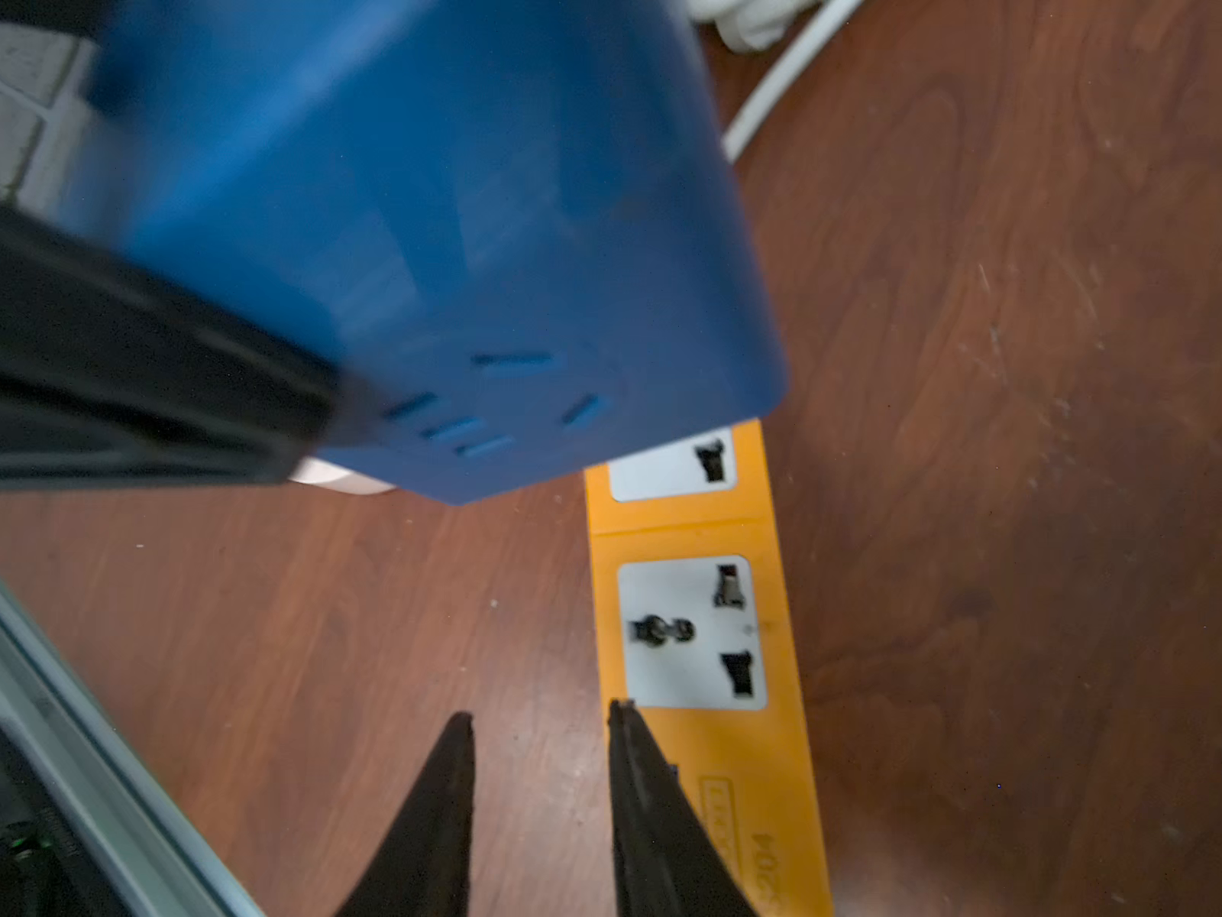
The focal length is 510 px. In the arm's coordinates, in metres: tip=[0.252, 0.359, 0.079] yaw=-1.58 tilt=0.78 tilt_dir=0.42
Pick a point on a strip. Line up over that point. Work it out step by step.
Strip: pixel (699, 633)
Where the gripper would land: (611, 703)
Gap right in the image ≈ 0.023 m
Gap up in the image ≈ 0.016 m
Image right, in the arm's axes = (cos(yaw), sin(yaw)) = (cos(-1.58), sin(-1.58)) = (-0.009, -1.000)
Image up, in the arm's axes = (-sin(yaw), cos(yaw)) = (1.000, -0.009)
Move = gap right * image right + gap up * image up = 0.023 * (-0.009, -1.000) + 0.016 * (1.000, -0.009) = (0.016, -0.023) m
Goal = tip + move = (0.252, 0.359) + (0.016, -0.023) = (0.268, 0.336) m
Length of the move = sqrt(0.016^2 + (-0.023)^2) = 0.028 m
Already lined up (within 0.02 m)? 0.028 >= 0.02, so no
